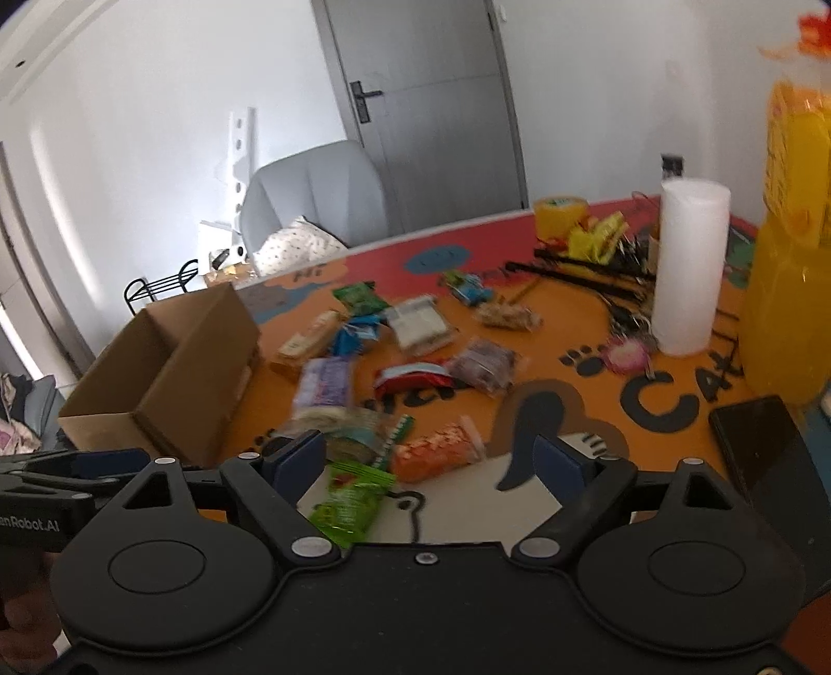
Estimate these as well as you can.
Of the two objects the paper towel roll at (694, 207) and the orange-red snack packet, which is shorter lengthwise in real life?

the orange-red snack packet

What horizontal direction, left or right, takes the paper towel roll to the orange-red snack packet in this picture?

left

To place the paper towel roll at the orange-red snack packet, would a person move it down or up in the picture?

down

